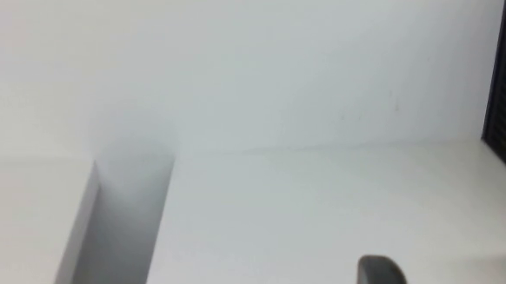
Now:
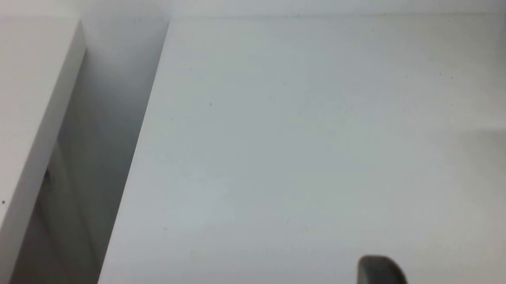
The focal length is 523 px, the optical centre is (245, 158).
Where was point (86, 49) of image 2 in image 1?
[99, 186]
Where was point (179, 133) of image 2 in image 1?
[186, 273]
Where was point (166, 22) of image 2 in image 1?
[172, 159]
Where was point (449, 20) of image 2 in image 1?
[429, 149]
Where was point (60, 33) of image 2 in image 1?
[76, 175]
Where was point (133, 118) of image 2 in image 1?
[141, 245]
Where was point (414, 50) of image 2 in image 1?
[398, 180]
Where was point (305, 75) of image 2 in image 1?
[300, 208]
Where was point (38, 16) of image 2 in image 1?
[56, 160]
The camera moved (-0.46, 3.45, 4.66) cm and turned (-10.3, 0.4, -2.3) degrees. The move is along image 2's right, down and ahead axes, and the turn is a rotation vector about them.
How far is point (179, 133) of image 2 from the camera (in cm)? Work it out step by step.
Same point in image 1: (186, 273)
Lens distortion: small
With the camera's turn undone = (186, 273) rotated by (10.3, -0.4, 2.3) degrees = (181, 175)
Shift in y = 175 - 133 = 42 px
Pixels from centre = 175 - 158 = 17 px
Depth = (focal length × move down - pixels from centre × move ahead) / shift = (523 × 3.45 - 17 × 4.66) / 42 = (1804.35 - 79.22) / 42 = 1725.13 / 42 = 41.1 cm
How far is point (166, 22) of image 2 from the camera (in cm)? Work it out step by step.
Same point in image 1: (172, 159)
Lens distortion: small
With the camera's turn undone = (172, 159) rotated by (10.3, -0.4, 2.3) degrees = (169, 61)
Shift in y = 61 - 22 = 39 px
Pixels from centre = 61 - 158 = -97 px
Depth = (focal length × move down - pixels from centre × move ahead) / shift = (523 × 3.45 - (-97) × 4.66) / 39 = (1804.35 - (-452.02)) / 39 = 2256.37 / 39 = 57.9 cm
